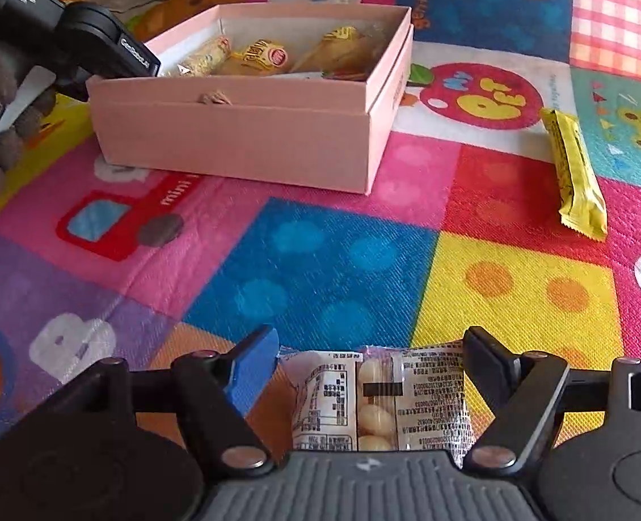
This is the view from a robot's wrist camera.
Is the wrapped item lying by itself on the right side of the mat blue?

No, its wrapper is yellow.

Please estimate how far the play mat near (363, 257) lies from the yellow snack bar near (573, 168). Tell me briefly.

Somewhere around 0.142 metres.

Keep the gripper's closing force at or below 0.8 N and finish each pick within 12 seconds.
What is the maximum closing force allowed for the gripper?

0.8 N

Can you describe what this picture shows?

A black gripper is at a small clear packet on a colourful patchwork mat, with an open pink box of packaged items behind it, a yellow-wrapped item to the right and part of another black device at the upper left.

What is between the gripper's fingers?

A clear printed packet with round, pale pieces inside

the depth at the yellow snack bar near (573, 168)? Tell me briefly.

Close to 0.219 metres.

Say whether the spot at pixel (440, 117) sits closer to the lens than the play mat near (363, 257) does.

No.

